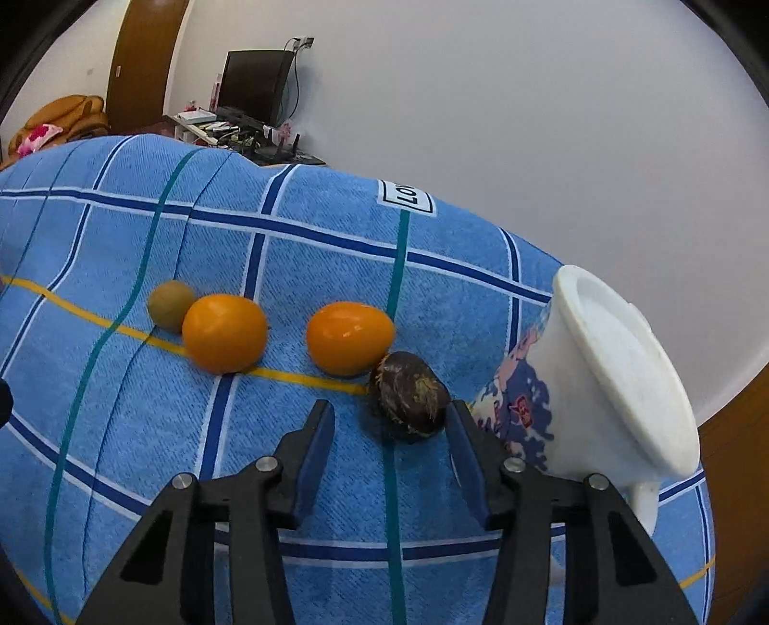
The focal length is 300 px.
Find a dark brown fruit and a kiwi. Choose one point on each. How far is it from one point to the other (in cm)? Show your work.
Dark brown fruit: at (411, 402), depth ~ 11.6 cm
Kiwi: at (169, 306), depth ~ 11.4 cm
Difference in the image plane ~ 12.2 cm
Depth difference = 11.6 - 11.4 = 0.2 cm
Total distance = sqrt(difference in the image plane**2 + depth difference**2) = sqrt(12.2**2 + 0.2**2) = 12.2 cm
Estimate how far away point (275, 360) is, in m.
0.14
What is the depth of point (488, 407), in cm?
11.5
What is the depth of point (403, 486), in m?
0.12
